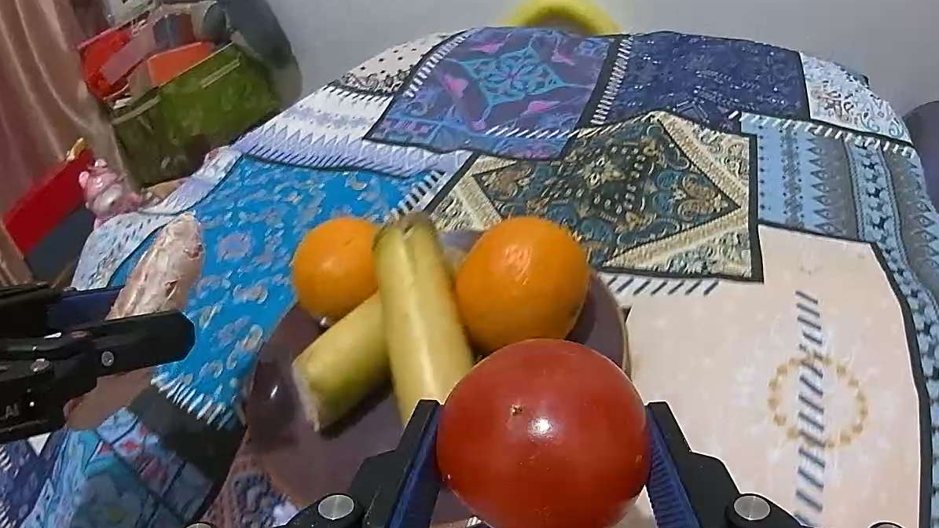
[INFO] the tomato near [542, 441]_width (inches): 1.8
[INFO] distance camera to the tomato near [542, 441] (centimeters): 9.1
